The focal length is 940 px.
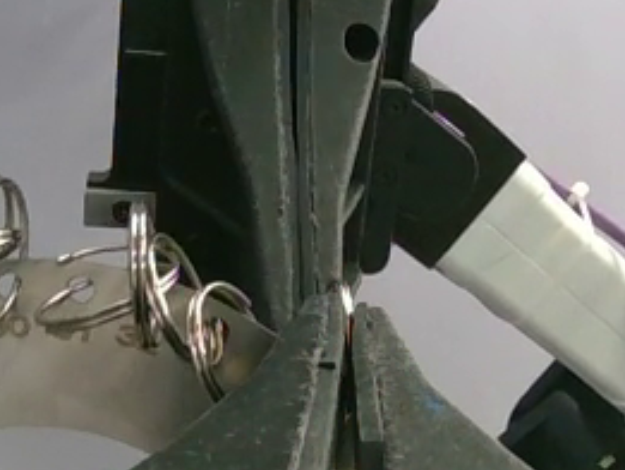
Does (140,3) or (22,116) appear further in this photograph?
(22,116)

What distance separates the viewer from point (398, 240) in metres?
0.342

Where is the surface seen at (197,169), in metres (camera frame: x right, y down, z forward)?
(-0.027, -0.015, 0.220)

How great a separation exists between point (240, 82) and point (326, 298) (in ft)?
0.205

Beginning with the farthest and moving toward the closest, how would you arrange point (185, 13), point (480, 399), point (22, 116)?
point (480, 399)
point (22, 116)
point (185, 13)

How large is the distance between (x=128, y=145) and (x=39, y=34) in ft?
1.784

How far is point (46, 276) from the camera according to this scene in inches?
6.03

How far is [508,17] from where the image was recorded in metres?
0.758

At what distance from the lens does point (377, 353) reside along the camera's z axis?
11.7 cm

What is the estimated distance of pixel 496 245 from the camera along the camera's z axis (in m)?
0.360

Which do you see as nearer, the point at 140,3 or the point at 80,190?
the point at 140,3

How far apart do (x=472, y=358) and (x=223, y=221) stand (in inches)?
23.81

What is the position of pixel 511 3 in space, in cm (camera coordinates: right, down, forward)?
(16.3, -18.9, 75.7)

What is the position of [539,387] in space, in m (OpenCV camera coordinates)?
(0.126, 0.084, 0.516)

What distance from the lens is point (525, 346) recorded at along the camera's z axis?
78.6 centimetres

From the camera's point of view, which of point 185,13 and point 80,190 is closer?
point 185,13

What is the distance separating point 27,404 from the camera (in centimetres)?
14.9

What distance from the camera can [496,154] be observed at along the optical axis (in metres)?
0.338

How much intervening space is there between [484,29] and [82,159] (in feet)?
1.112

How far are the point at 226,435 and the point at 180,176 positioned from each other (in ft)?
0.445

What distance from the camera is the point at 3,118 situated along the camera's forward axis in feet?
2.428

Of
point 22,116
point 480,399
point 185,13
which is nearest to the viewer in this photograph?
point 185,13

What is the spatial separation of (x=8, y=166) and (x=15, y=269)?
0.624 meters
